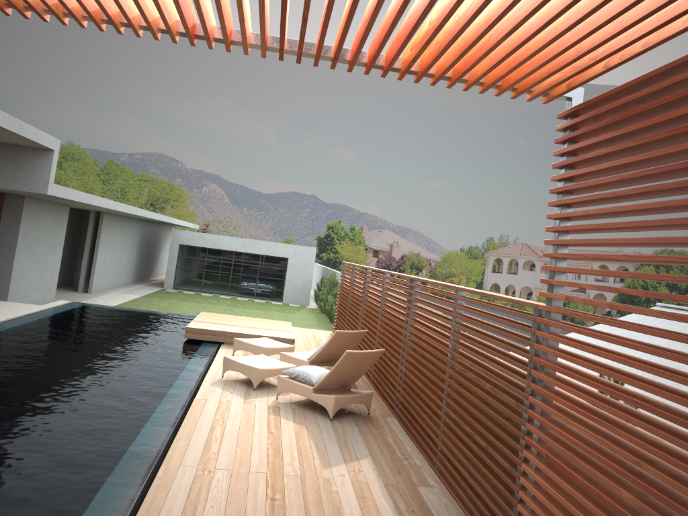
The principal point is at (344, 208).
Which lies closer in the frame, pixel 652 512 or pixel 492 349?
pixel 652 512

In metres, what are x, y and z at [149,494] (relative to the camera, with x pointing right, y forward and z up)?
(-1.41, 4.30, -2.07)

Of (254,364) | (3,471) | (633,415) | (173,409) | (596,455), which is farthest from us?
(254,364)

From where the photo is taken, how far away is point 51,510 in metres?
3.90

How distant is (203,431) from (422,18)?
467 cm

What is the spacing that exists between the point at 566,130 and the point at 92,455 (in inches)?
177

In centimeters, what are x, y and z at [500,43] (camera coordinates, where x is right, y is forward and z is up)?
(81, 306, 85)

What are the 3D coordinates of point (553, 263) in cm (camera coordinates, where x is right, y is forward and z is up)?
(136, 386, -36)

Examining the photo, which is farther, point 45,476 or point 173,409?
point 173,409

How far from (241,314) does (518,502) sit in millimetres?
17902

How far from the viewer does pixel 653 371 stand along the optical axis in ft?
8.85

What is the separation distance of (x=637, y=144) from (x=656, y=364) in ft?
3.60

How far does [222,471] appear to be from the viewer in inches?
193

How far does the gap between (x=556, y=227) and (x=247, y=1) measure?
234 centimetres

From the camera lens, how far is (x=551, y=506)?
11.2ft

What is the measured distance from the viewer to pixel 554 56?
314cm

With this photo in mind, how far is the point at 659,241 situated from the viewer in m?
2.78

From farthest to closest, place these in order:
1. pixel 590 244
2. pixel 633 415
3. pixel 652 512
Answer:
pixel 590 244, pixel 633 415, pixel 652 512

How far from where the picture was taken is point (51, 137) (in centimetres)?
1193

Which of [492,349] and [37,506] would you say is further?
[492,349]

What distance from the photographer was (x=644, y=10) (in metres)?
2.56

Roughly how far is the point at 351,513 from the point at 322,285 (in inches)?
904

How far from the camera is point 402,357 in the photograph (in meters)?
7.49
